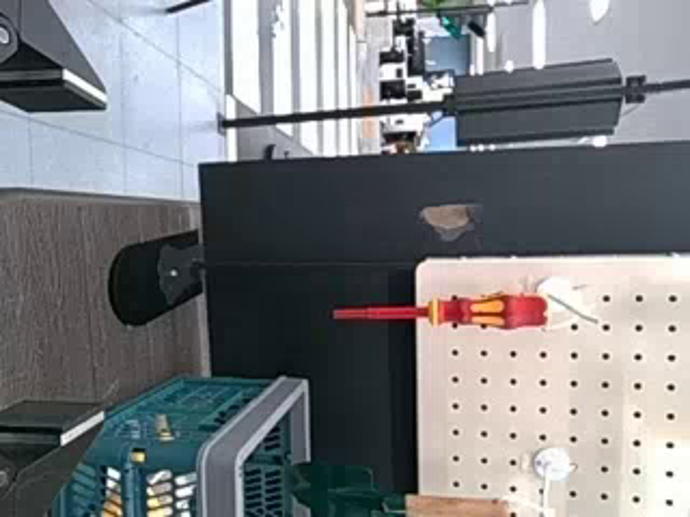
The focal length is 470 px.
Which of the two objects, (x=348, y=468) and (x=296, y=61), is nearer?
(x=348, y=468)

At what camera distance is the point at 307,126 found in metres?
3.821

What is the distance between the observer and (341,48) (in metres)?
4.898

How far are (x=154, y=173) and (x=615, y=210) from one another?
1.642m

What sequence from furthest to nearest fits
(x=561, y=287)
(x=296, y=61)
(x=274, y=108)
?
(x=296, y=61) → (x=274, y=108) → (x=561, y=287)

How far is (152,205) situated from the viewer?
18.96 inches

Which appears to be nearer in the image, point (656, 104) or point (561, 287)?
point (561, 287)

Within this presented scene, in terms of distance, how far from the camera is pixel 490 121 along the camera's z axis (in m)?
2.236

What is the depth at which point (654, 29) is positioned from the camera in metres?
3.868

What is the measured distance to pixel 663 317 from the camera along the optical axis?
0.472 meters

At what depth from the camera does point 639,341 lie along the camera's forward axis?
47.7cm

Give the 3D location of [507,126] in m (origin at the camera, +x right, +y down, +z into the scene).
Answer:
(0.758, -0.624, 2.223)

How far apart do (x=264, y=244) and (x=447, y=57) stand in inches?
208.10

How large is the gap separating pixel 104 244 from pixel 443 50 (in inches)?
215.65

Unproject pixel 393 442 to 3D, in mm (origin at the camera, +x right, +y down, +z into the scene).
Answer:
(56, 215, 548)

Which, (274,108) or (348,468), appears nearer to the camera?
(348,468)

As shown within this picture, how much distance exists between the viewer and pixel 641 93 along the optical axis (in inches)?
77.69

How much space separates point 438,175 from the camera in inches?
21.16

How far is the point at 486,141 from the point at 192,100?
1.374 metres

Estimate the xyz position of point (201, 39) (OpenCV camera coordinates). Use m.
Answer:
(-0.664, -1.012, 2.105)

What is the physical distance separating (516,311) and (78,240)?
1.204 ft

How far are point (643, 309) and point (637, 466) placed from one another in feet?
0.530

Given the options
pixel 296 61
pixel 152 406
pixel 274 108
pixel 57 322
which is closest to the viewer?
pixel 57 322
